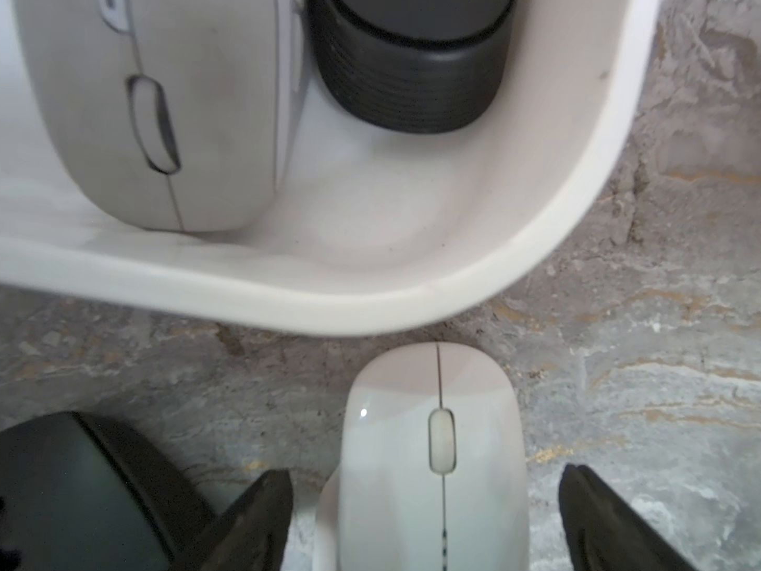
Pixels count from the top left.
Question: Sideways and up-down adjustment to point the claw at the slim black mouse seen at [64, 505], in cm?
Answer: left: 9.5 cm; down: 0.2 cm

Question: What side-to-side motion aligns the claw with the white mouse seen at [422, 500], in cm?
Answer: left: 0.1 cm

